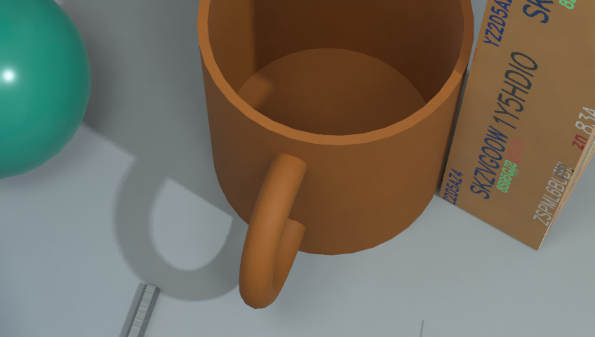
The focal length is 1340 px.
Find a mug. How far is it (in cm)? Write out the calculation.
Position in the image: (332, 94)
Opposite edges: (212, 154), (445, 154)
Apparent size = 445 − 212 = 233 px
Real size ≈ 7.5 cm
Depth = focal length × real size ÷ apparent size = 1340 × 7.5 ÷ 233 = 43.1 cm
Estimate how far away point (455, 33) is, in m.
0.405
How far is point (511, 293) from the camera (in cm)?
44.2
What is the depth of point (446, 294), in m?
0.442
